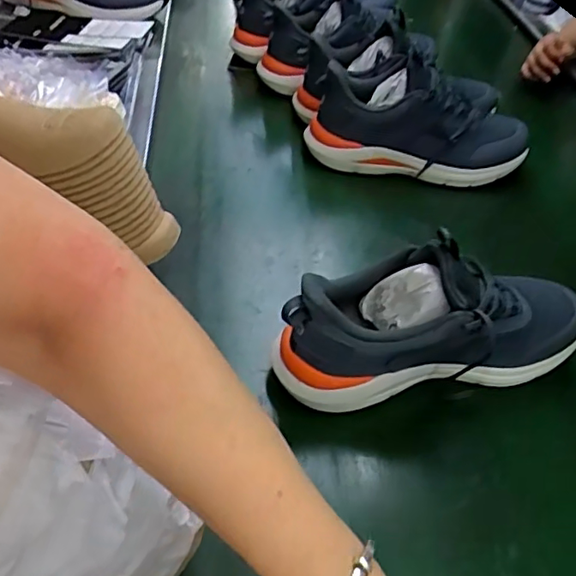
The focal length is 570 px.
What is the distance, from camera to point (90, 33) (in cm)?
85.3

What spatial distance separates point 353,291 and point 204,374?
0.312 metres

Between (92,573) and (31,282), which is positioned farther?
(92,573)

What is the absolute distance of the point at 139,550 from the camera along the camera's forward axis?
0.333 metres

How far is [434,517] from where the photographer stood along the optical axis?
502 mm

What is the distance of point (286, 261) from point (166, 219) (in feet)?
0.554

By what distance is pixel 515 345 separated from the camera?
55.7 centimetres

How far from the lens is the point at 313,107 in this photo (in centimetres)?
89.4

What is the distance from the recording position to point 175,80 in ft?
3.308

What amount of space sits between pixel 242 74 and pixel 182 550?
2.766 feet

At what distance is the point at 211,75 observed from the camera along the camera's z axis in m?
1.019

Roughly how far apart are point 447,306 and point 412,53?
44.5 centimetres

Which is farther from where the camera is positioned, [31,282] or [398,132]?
[398,132]

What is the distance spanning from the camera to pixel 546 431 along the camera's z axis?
55.7cm

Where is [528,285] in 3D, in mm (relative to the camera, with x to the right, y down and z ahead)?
(242, -3, 578)

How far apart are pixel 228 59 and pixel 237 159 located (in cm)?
31.6

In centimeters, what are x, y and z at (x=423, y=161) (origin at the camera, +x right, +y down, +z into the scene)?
(19.3, -18.0, 81.6)

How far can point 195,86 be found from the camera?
3.298 ft

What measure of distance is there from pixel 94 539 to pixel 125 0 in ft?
3.325

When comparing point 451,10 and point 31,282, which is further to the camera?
point 451,10

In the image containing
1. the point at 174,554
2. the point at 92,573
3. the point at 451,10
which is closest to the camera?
the point at 92,573

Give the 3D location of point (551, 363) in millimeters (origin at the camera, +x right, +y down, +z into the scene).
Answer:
(271, 77, 591)

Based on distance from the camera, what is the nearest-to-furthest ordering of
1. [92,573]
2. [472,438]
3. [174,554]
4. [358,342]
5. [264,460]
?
[264,460], [92,573], [174,554], [358,342], [472,438]
